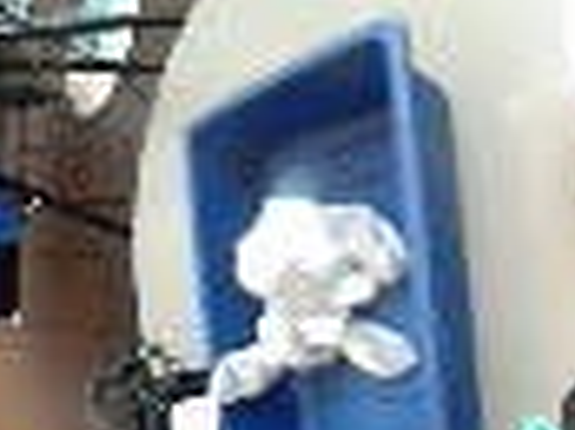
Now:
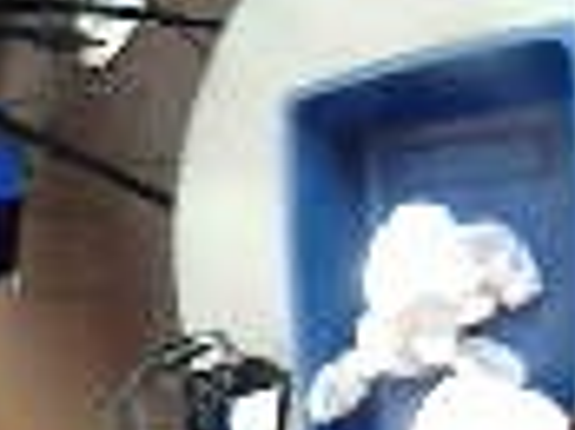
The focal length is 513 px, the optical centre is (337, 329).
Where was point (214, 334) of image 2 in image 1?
[155, 347]
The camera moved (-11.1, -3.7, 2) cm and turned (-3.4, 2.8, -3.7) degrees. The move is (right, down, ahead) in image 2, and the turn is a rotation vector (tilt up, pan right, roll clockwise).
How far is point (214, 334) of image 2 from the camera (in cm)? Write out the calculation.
Same point in image 1: (155, 347)
Lens distortion: too large to triangulate
Depth by eye ≈ 59.0 cm
